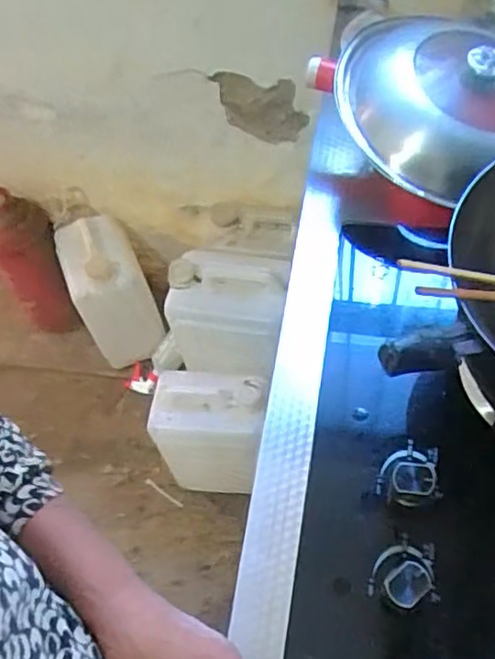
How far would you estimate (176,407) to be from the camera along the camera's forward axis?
1203 millimetres

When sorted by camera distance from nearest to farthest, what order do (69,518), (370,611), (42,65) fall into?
(69,518) → (370,611) → (42,65)

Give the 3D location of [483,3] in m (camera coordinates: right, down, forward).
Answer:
(0.396, -0.538, 1.057)

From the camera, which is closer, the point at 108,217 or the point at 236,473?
the point at 236,473

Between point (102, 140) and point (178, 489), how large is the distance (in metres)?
0.814

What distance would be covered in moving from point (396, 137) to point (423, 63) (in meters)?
0.135

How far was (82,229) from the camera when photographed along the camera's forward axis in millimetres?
1479

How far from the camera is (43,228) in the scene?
157.0 cm

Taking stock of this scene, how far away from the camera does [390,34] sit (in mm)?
844

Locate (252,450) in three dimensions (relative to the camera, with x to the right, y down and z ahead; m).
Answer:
(0.011, 0.234, 1.172)

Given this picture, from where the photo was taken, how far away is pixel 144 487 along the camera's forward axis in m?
1.457

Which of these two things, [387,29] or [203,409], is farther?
[203,409]

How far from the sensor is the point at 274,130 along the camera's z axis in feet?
4.326

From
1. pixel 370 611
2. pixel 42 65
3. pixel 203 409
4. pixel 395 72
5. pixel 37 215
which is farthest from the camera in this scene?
pixel 37 215

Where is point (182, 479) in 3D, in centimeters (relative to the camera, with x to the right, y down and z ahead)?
(-14.2, 33.9, 137.4)

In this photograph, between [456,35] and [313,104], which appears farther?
[313,104]

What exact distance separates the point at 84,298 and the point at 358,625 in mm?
932

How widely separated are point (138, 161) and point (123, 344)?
44.4cm

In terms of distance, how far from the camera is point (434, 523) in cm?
69.6

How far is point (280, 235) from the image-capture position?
138.1 cm

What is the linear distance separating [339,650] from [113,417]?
972mm

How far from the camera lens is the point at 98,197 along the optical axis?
5.114 feet

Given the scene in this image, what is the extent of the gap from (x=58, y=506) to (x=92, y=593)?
0.196 ft
